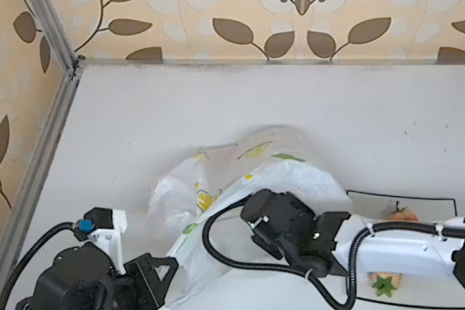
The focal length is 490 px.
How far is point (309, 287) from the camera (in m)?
0.633
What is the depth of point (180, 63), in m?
1.236
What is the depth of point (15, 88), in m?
1.052
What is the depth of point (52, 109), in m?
1.206
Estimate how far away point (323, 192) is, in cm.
82.7
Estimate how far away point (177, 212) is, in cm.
79.6
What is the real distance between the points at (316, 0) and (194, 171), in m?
0.503
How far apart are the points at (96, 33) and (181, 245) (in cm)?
70.8
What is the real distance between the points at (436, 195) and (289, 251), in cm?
43.7
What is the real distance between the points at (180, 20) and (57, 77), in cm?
37.0
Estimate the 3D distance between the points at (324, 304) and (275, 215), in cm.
13.3
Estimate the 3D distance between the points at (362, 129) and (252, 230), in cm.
49.0
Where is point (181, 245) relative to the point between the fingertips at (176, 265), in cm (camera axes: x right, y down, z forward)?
0.4, -2.5, 1.2
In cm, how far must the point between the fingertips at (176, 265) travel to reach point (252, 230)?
12.0
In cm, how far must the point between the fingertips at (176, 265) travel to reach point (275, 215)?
15.9
